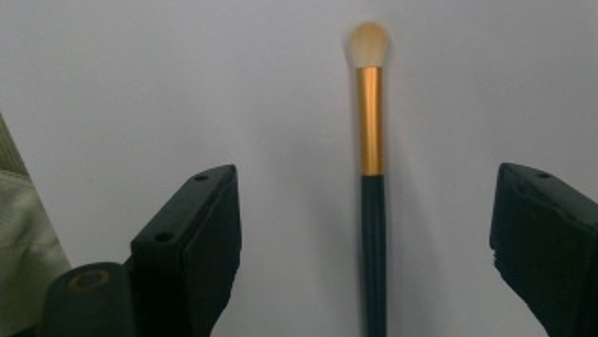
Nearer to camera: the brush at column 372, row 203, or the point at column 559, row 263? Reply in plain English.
The point at column 559, row 263, I think.

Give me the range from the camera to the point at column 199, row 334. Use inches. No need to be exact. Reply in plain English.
Its depth is about 3 inches.

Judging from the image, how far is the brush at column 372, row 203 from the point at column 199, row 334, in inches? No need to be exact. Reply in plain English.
About 3 inches, straight-line.

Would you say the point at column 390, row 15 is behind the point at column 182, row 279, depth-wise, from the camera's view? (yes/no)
Yes.

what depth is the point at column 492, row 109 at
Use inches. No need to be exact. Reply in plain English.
Estimated at 5 inches.

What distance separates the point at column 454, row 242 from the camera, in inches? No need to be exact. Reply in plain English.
Approximately 5 inches.

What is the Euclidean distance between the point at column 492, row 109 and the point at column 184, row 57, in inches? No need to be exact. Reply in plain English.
Close to 4 inches.

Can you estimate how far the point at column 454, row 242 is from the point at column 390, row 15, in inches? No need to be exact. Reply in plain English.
I'd say 3 inches.

